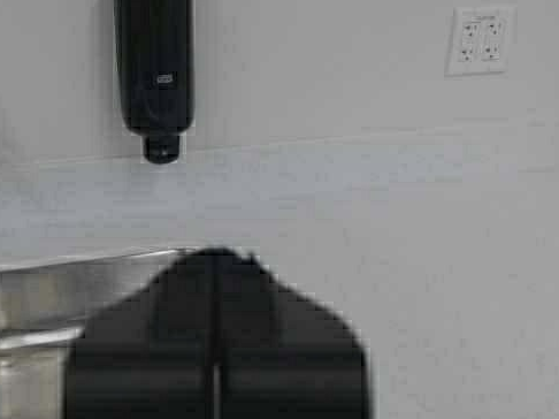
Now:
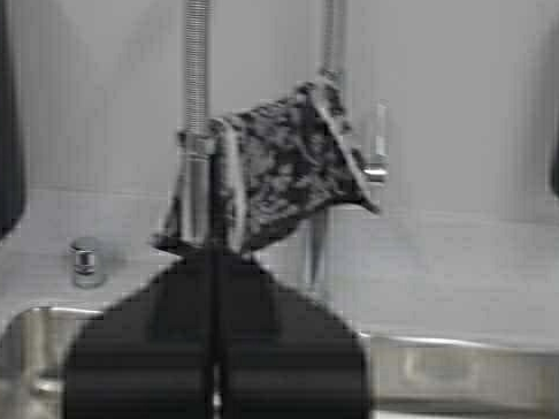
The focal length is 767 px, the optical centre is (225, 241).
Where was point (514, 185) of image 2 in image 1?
[103, 127]
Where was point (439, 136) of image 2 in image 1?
[30, 94]
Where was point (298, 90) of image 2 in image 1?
out of view
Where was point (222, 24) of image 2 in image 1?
out of view
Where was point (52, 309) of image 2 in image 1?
out of view
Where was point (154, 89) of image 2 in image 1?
out of view
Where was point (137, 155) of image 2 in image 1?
out of view
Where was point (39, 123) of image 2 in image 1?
out of view
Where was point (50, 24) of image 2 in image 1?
out of view
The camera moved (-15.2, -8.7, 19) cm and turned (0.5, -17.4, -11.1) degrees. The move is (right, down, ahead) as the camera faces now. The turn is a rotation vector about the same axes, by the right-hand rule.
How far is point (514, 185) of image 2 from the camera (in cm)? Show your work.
Match in image 1: (103, 127)
Lens distortion: small
Without the rotation = (103, 127) rotated by (-0.5, 17.4, 11.1) degrees = (360, 135)
Shift in x = 360 − 514 = -154 px
Pixels from centre = 360 − 225 = 135 px
Depth = (focal length × move right − pixels from centre × move ahead) ÷ shift = (767 × (-15.2) − 135 × 19) ÷ (-154) = (-11658.4 − 2565) ÷ (-154) = -14223.4 ÷ (-154) = 92.4 cm
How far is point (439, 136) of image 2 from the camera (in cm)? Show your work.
Match in image 1: (30, 94)
Lens distortion: small
Without the rotation = (30, 94) rotated by (-0.5, 17.4, 11.1) degrees = (296, 93)
Shift in x = 296 − 439 = -143 px
Pixels from centre = 296 − 225 = 71 px
Depth = (focal length × move right − pixels from centre × move ahead) ÷ shift = (767 × (-15.2) − 71 × 19) ÷ (-143) = (-11658.4 − 1349) ÷ (-143) = -13007.4 ÷ (-143) = 91.0 cm
